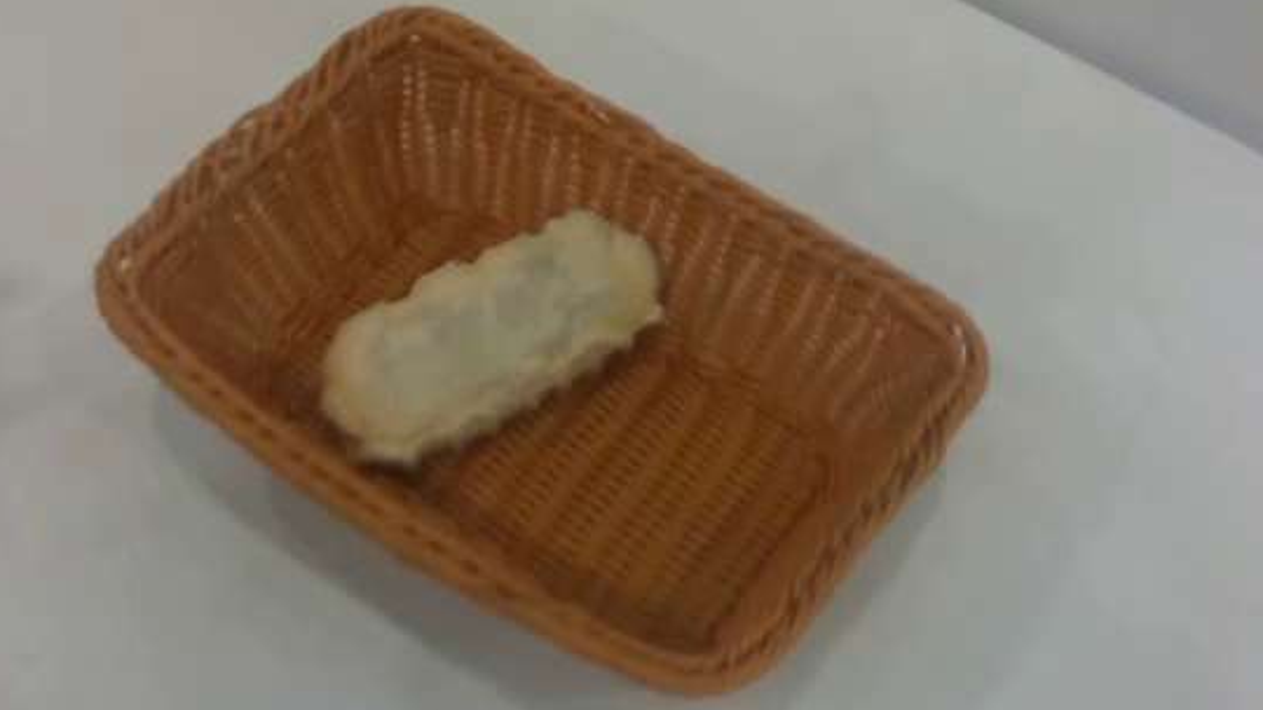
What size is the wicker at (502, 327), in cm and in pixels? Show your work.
Actual size ≈ 28.5 cm
Edge pixels: (204, 153), (865, 540)
Size in pixels = sqrt((865 - 204)^2 + (540 - 153)^2) = 766 px
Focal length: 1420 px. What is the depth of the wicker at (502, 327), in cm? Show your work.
Depth = focal length * actual size / size in pixels = 1420 * 28.5 / 766 = 52.8 cm
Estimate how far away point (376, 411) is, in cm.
54.5
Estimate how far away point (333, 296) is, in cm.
61.2
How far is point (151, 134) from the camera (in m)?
0.66
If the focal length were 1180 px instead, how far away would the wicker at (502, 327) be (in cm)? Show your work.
Depth = focal length * actual size / size in pixels = 1180 * 28.5 / 766 = 43.9 cm
